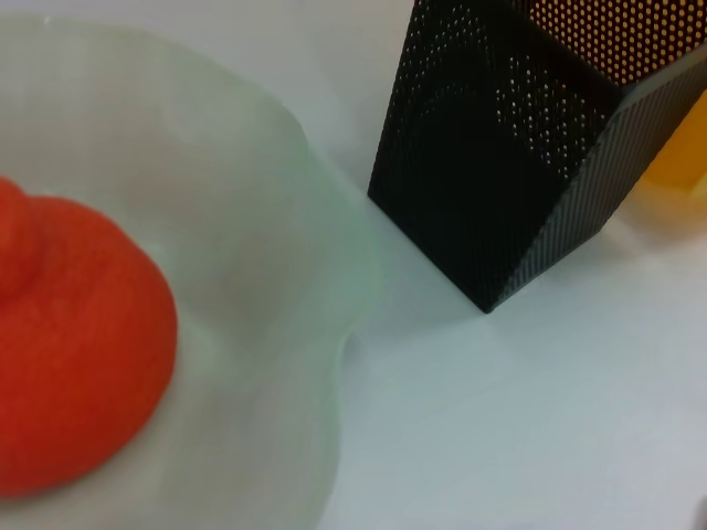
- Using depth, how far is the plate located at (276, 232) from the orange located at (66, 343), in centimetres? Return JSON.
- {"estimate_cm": 7.9}
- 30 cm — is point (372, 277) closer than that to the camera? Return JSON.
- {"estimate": true}
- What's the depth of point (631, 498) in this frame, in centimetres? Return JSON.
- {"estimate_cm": 22.4}
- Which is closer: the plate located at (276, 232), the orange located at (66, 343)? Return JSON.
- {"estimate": "orange"}
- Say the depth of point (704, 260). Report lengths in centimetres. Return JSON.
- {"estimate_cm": 28.6}
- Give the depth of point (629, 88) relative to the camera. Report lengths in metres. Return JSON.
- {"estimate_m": 0.173}
